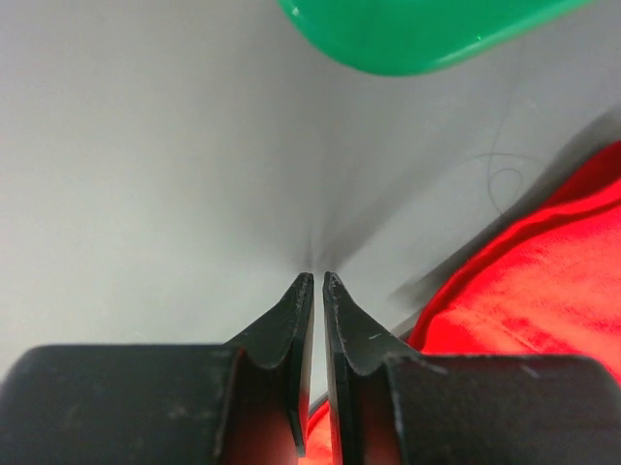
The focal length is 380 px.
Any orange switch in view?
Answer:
no
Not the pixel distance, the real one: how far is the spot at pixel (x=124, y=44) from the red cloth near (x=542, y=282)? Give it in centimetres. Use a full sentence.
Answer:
A string stretched from the spot at pixel (x=124, y=44) to the red cloth near (x=542, y=282) would measure 16.4 centimetres.
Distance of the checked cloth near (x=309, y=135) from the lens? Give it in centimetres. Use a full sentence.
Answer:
The camera can't see the checked cloth from here.
